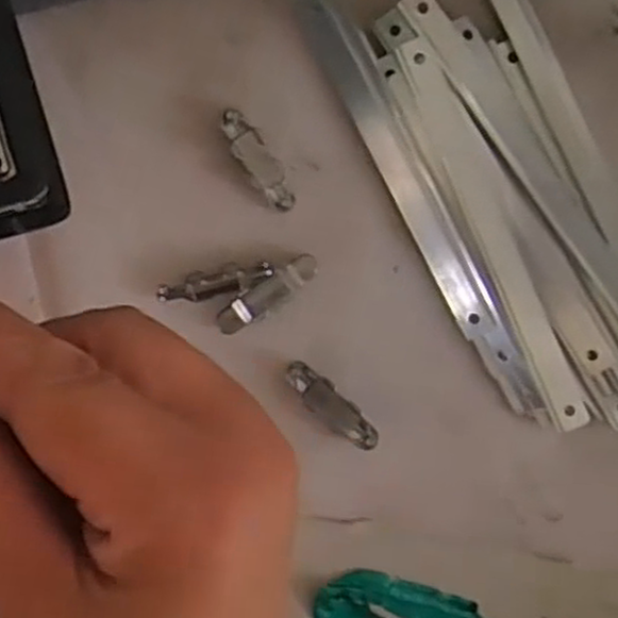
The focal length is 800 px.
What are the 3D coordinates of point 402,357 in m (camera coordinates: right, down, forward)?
(0.050, 0.026, 0.429)

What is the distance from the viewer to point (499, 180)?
43.0 cm

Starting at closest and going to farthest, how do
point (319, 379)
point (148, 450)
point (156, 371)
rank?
point (148, 450) < point (156, 371) < point (319, 379)

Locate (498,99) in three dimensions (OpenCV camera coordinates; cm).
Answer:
(10.1, -11.2, 43.1)

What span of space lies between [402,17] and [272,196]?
0.375 ft

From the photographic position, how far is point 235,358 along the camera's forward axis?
1.377 feet

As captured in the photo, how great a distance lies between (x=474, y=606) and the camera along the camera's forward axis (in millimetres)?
455

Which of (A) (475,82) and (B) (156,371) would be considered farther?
(A) (475,82)

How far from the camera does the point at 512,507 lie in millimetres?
452

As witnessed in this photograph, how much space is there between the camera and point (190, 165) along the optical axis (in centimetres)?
42.1

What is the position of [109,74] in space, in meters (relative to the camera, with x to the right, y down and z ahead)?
(-0.103, -0.120, 0.410)

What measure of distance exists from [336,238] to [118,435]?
28.2cm

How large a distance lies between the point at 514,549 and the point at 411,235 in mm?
187

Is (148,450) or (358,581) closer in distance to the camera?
(148,450)

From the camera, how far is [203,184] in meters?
0.42

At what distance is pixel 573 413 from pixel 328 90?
0.713ft

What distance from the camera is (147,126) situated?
416 millimetres

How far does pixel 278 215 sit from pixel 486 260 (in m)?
0.11

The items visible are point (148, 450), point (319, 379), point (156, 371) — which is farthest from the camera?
point (319, 379)

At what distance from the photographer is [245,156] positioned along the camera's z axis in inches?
16.32

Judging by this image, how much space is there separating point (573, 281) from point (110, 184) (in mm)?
251

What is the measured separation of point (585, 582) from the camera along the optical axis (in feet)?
1.55
